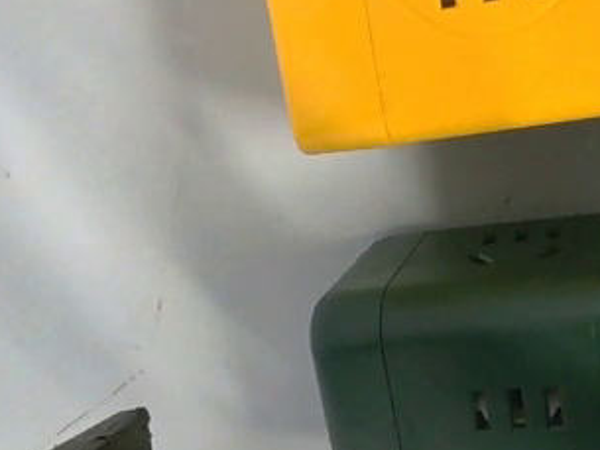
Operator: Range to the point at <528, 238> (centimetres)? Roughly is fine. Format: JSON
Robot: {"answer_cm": 16}
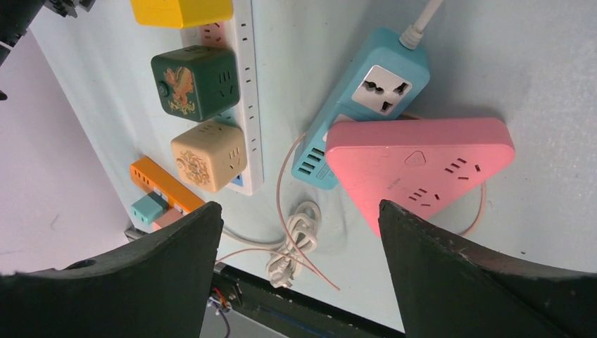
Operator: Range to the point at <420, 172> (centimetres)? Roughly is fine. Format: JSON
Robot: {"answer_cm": 24}
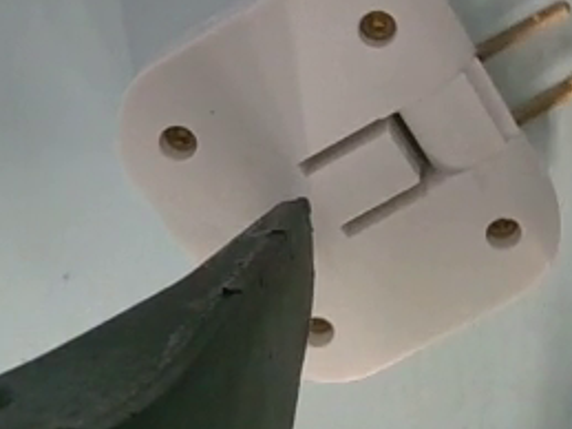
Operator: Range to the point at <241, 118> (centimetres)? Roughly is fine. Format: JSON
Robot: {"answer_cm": 15}
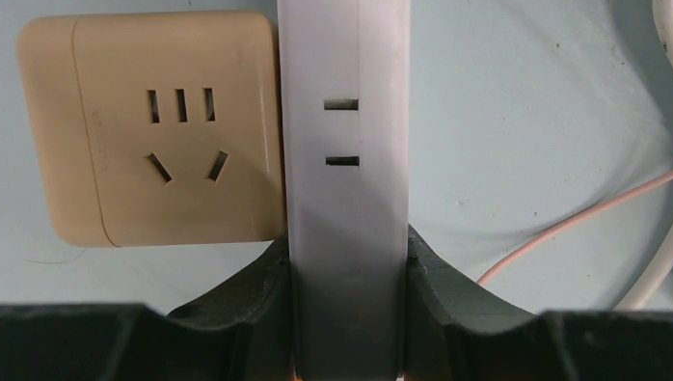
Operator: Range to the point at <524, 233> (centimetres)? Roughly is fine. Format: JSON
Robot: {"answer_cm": 18}
